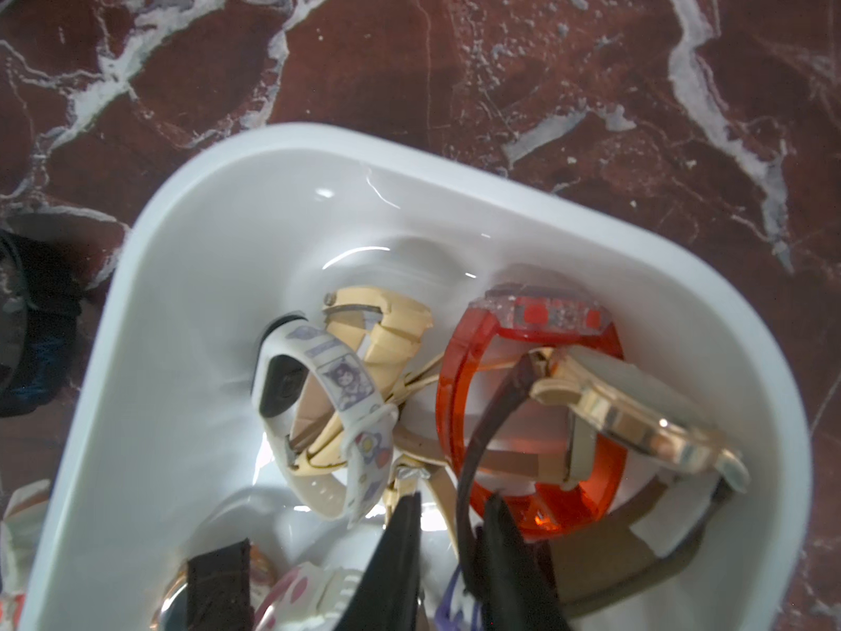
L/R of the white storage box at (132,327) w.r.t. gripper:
left
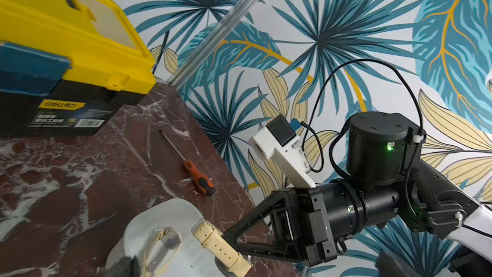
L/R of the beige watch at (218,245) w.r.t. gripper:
left
